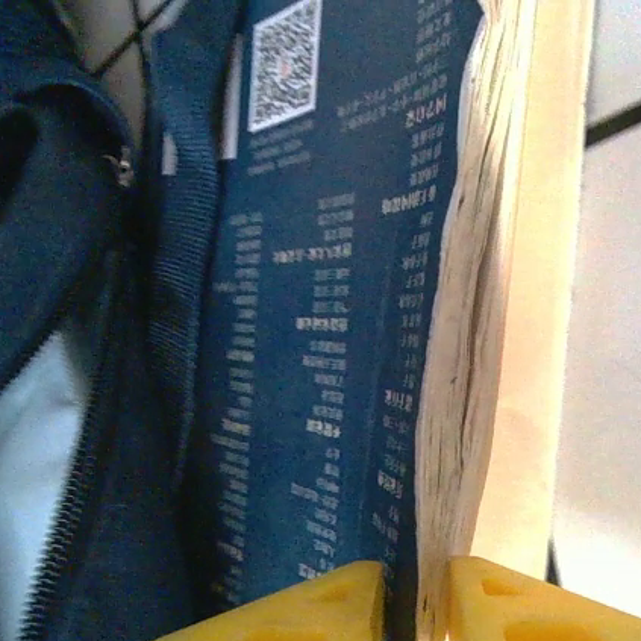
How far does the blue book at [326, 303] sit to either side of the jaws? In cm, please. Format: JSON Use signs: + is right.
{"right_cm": -1.8}
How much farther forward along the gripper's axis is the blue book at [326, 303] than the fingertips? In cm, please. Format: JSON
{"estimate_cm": 5.1}
